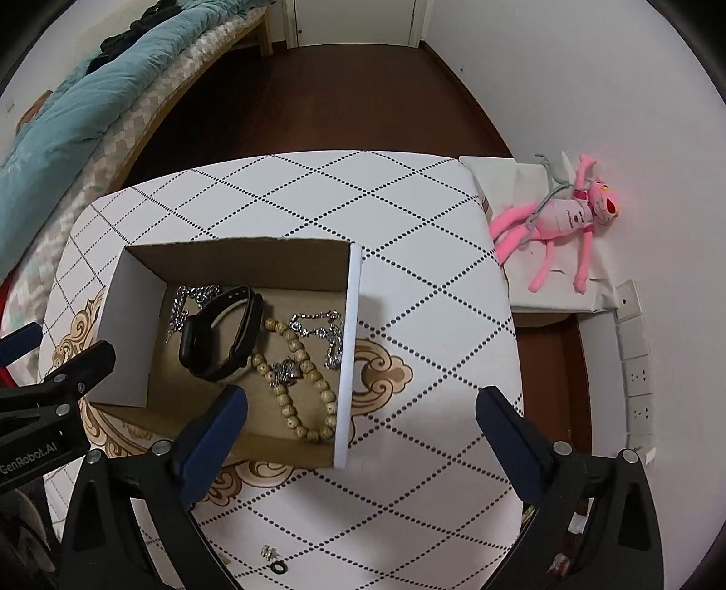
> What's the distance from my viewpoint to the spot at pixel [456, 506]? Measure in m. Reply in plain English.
0.165 meters, roughly.
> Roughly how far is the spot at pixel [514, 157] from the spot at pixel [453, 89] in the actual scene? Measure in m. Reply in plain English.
Straight line: 0.698 meters.
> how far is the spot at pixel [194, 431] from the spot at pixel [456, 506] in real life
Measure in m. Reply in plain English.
Roughly 0.191 meters in a straight line.
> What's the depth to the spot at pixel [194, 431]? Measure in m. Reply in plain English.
About 0.071 meters from the camera.
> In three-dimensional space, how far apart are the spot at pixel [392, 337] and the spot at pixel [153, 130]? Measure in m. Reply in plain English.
I get 0.738 meters.
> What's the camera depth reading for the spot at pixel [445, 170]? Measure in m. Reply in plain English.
Roughly 0.266 meters from the viewpoint.
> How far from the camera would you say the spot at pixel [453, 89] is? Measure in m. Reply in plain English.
Around 1.091 meters.
